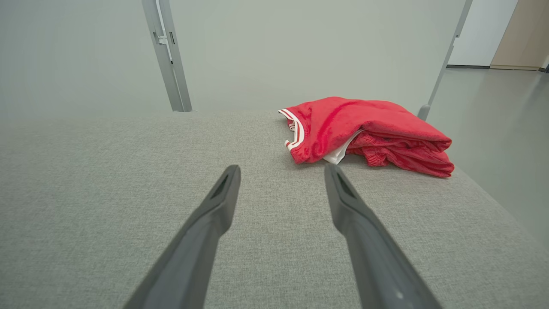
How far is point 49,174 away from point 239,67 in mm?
594

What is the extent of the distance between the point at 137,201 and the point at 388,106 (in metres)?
0.389

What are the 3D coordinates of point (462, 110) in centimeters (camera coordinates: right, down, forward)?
(163.1, -40.0, 179.1)

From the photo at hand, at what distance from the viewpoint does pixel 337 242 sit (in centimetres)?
20.6

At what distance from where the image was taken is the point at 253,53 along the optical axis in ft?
2.331

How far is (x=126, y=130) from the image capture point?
0.382m

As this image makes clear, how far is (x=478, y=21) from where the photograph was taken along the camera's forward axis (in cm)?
239.7

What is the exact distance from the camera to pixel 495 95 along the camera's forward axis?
207.4 centimetres

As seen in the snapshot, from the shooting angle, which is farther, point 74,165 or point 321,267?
point 74,165

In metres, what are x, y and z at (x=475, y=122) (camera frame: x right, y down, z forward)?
(1.560, -0.258, 1.589)

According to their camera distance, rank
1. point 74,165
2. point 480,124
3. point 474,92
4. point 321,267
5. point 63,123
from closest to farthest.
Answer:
point 321,267, point 74,165, point 63,123, point 480,124, point 474,92

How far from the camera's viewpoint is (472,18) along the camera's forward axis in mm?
2348

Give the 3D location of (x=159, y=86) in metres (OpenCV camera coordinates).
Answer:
(-0.407, -0.247, 0.753)

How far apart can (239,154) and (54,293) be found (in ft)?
0.760

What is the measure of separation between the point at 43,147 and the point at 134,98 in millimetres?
487

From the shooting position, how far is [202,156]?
1.019 feet

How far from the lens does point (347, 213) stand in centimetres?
8.1

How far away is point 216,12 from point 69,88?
595 millimetres

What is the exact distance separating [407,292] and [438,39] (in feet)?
3.232

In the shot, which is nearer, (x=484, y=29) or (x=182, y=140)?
(x=182, y=140)

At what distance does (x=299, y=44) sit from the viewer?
0.708m

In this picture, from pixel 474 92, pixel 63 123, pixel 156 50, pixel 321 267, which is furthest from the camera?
pixel 474 92

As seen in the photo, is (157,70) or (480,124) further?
(480,124)
